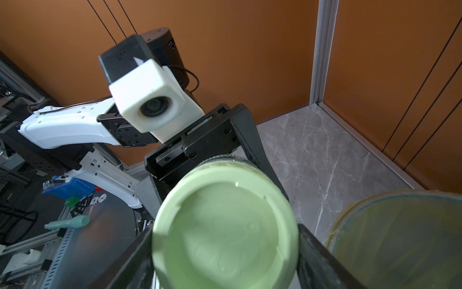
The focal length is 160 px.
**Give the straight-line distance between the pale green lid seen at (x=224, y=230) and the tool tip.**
7mm

